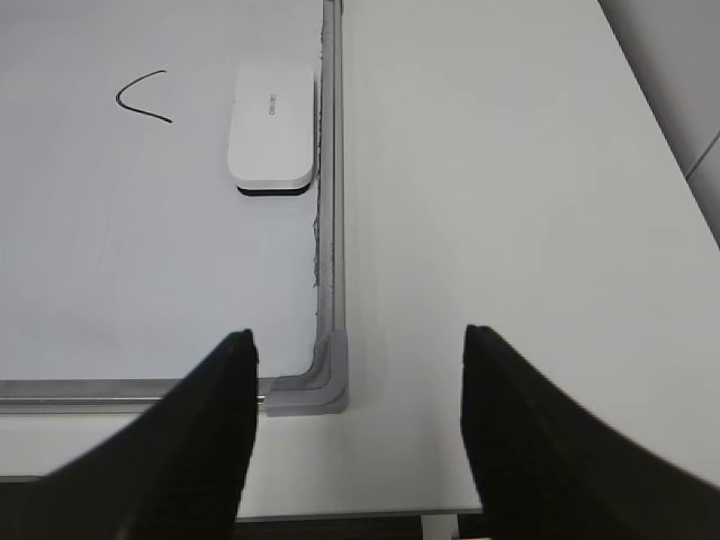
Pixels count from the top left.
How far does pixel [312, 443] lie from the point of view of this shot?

31.8 cm

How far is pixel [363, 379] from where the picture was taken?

34.0 cm

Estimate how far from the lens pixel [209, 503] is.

8.6 cm

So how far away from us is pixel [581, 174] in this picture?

44.0 cm

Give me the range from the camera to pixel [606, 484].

6.7 cm

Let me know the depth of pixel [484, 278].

38.3 cm

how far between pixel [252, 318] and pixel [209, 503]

27.0 cm

